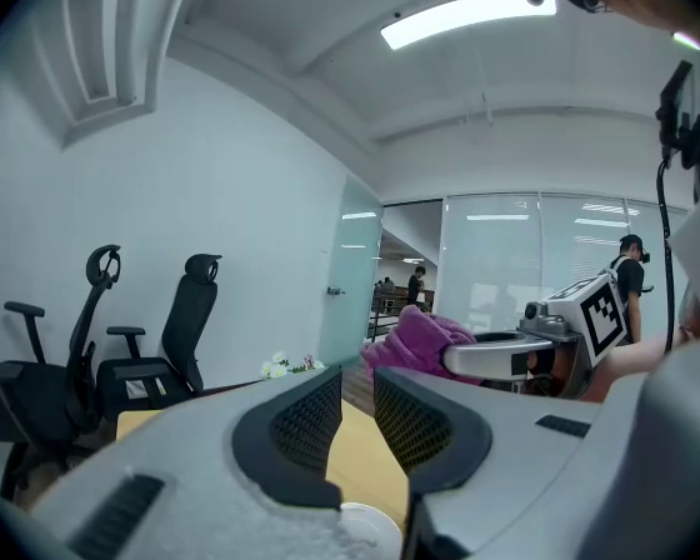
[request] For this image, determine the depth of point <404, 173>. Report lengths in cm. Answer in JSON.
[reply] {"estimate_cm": 244.9}
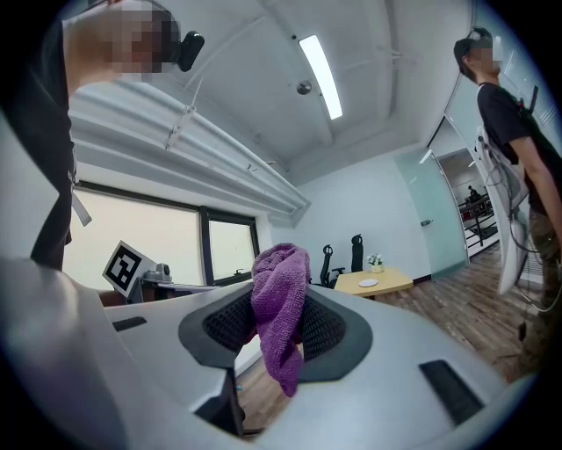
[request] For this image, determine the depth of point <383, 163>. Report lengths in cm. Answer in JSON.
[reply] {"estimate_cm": 206.3}
